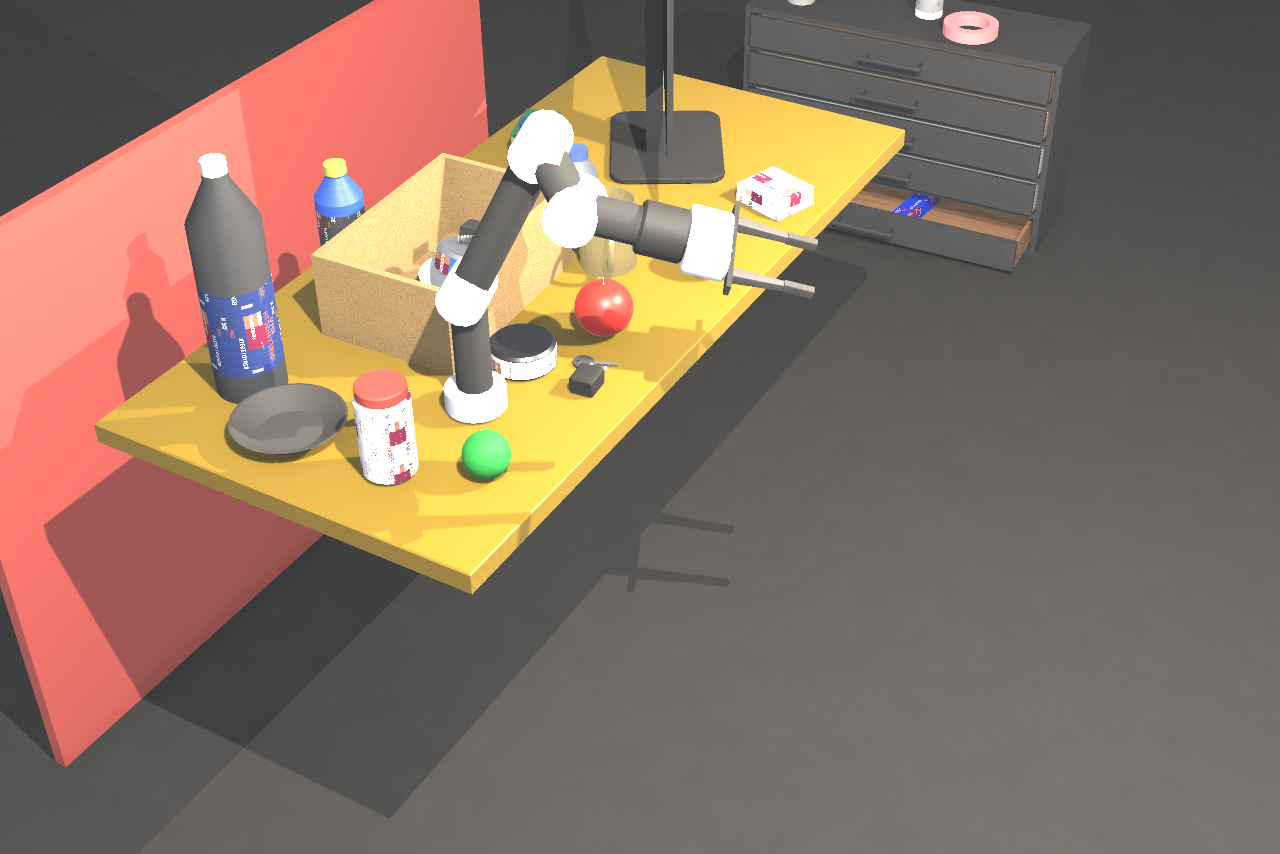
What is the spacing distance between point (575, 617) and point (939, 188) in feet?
4.78

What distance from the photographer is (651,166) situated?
99.42 inches

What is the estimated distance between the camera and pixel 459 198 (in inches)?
92.58

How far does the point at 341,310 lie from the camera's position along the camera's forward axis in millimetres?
2152

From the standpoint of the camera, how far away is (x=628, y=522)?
3.04 m

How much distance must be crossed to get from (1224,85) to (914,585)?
216.7 centimetres

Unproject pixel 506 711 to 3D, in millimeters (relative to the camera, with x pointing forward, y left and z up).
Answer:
(2673, 209, -446)

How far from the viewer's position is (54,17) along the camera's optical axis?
4.82 meters

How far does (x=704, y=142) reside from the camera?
8.478ft

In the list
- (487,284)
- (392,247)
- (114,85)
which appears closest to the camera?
(487,284)

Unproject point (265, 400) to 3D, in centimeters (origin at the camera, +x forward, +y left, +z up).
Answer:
(205.4, 45.2, 3.2)

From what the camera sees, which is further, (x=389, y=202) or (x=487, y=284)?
(x=389, y=202)

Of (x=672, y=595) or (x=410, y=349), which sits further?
(x=672, y=595)

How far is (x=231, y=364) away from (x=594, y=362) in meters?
0.44

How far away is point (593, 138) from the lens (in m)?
2.62

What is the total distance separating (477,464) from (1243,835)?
1.31 meters

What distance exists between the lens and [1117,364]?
3.41 m
